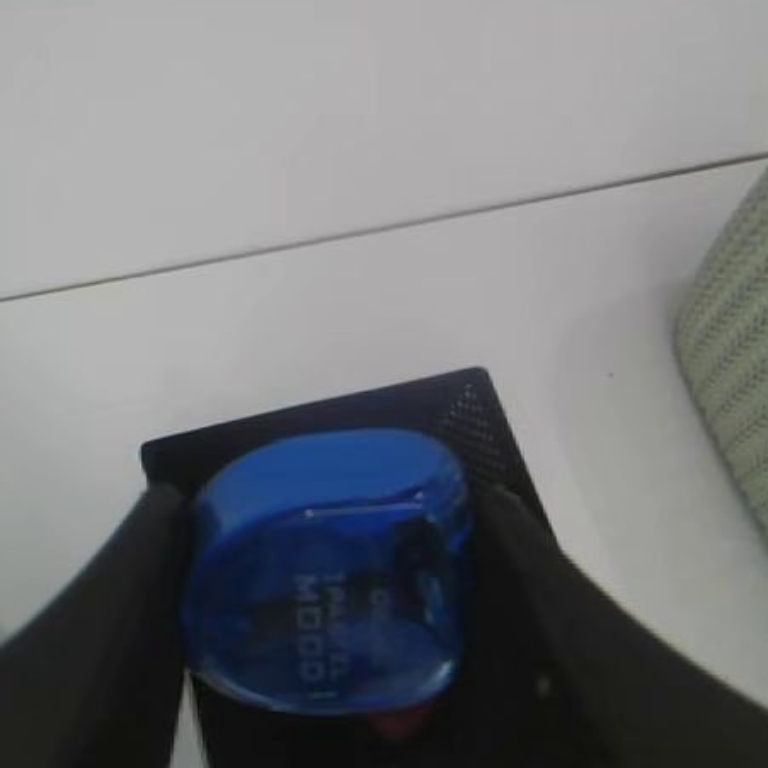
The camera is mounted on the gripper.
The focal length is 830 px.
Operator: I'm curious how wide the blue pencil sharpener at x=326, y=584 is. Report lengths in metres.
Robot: 0.034
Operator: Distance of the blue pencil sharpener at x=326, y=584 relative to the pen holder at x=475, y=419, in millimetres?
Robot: 68
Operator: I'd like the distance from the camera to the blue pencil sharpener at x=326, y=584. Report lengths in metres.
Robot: 0.102
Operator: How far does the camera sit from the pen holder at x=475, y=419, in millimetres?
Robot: 162
